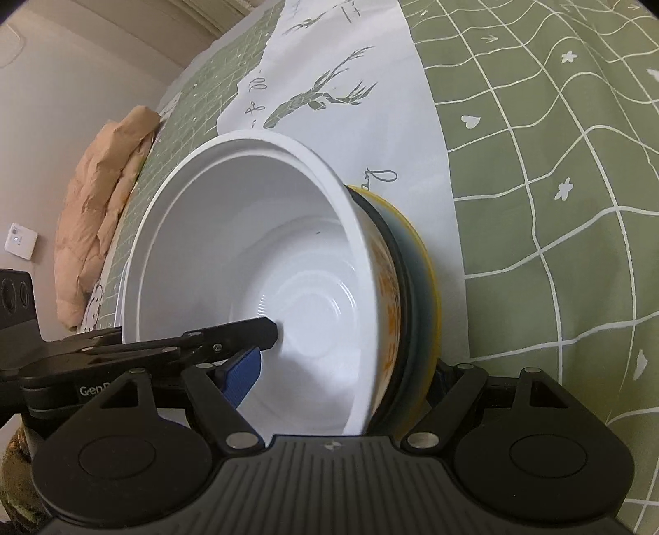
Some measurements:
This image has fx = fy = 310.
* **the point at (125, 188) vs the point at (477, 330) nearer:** point at (477, 330)
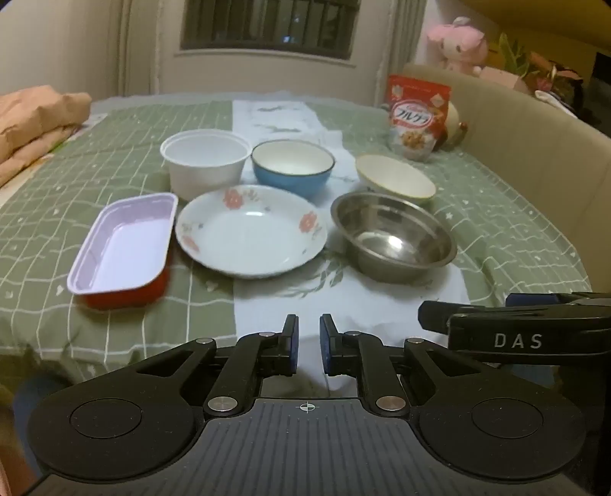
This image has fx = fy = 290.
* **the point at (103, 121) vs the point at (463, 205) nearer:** point at (463, 205)
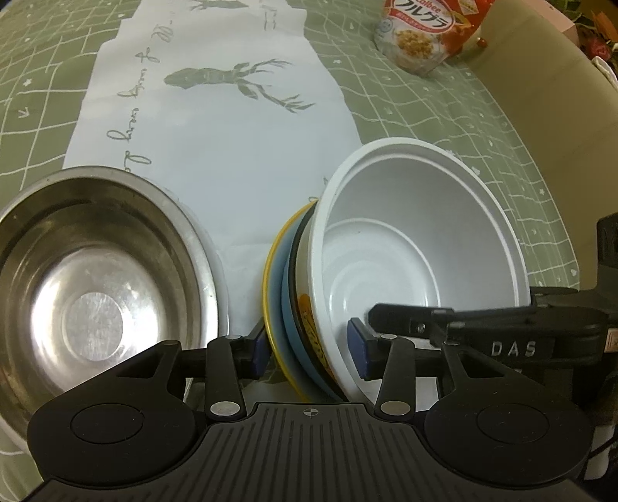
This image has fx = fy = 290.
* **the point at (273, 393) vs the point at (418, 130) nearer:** point at (273, 393)
